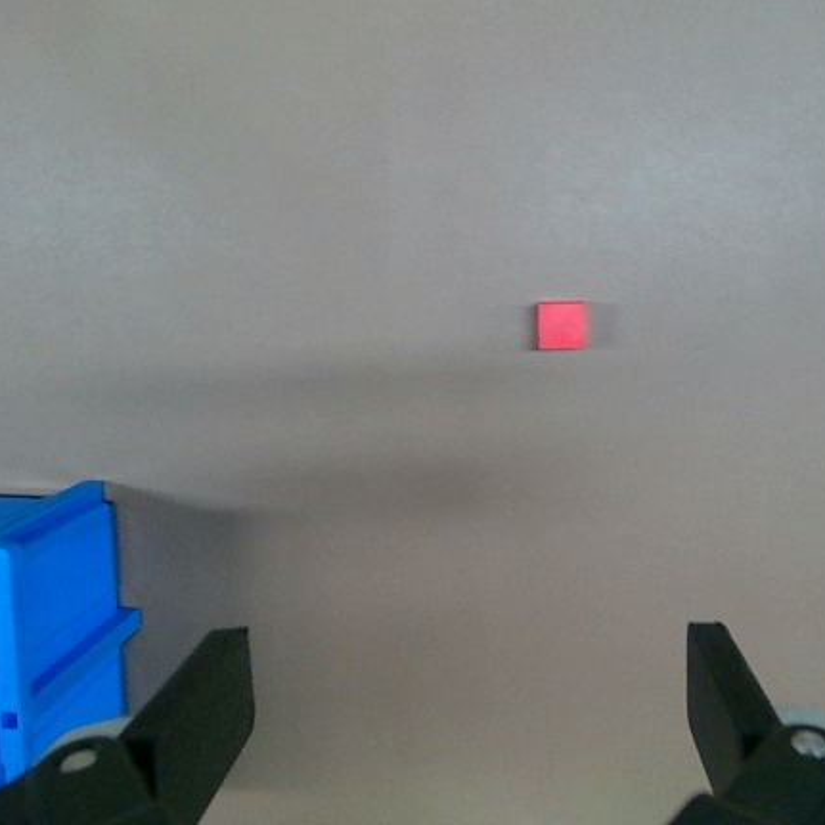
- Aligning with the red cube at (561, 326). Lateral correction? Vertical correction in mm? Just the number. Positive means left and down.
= -46, -45
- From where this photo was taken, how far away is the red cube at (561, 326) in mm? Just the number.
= 562
